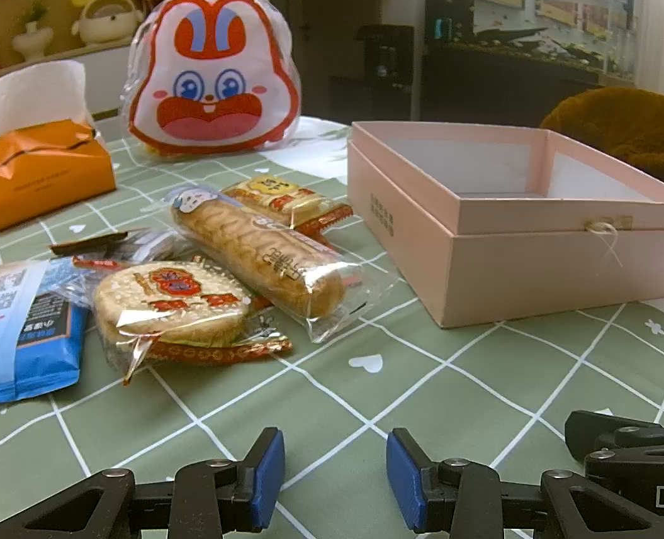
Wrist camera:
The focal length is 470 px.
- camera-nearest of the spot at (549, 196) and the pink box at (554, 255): the pink box at (554, 255)
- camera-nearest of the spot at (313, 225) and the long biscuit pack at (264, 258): the long biscuit pack at (264, 258)
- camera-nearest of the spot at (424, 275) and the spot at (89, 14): the spot at (424, 275)
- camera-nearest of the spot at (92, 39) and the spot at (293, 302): the spot at (293, 302)
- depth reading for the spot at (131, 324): 19.0 cm
